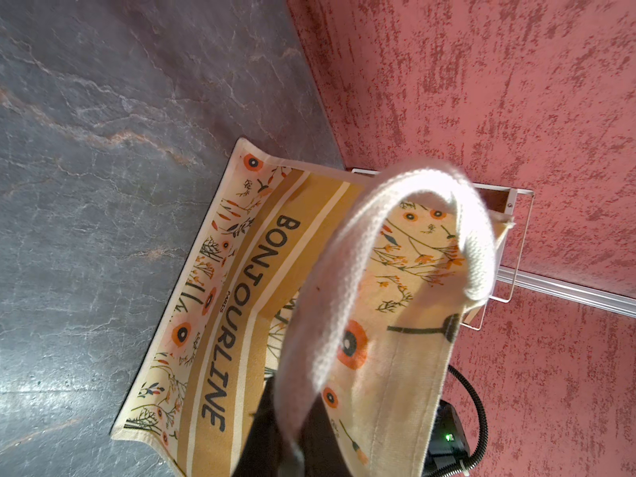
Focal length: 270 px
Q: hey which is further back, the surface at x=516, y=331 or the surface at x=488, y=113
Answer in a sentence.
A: Depth comparison of the surface at x=516, y=331 and the surface at x=488, y=113: the farther is the surface at x=516, y=331.
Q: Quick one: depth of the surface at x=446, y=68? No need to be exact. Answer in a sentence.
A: From where the picture was taken, the surface at x=446, y=68 is about 39 centimetres away.
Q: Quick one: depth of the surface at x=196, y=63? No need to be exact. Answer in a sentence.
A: Along the camera's viewing axis, the surface at x=196, y=63 is 27 centimetres out.
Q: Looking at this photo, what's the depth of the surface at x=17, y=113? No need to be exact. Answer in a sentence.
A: The surface at x=17, y=113 lies at roughly 16 centimetres from the camera.
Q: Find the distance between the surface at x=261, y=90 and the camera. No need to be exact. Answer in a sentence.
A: From where the picture was taken, the surface at x=261, y=90 is about 36 centimetres away.
